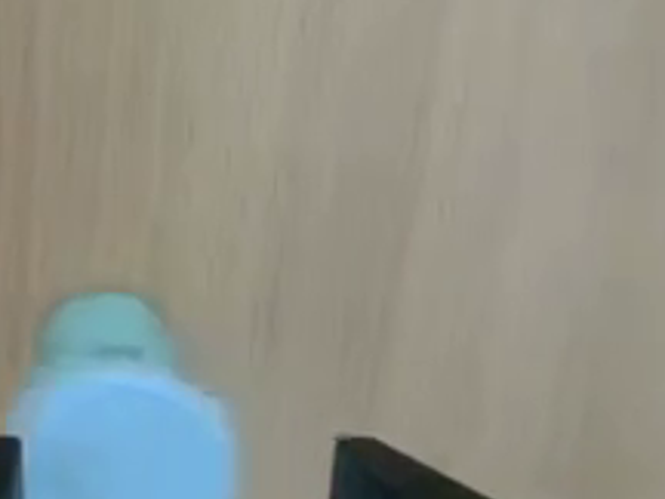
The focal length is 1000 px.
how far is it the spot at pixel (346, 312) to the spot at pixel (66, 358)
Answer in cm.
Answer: 4.7 cm
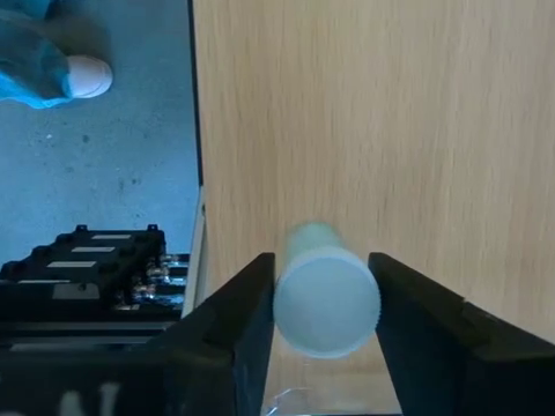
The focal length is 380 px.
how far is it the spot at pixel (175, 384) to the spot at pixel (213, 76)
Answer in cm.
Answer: 11.1 cm
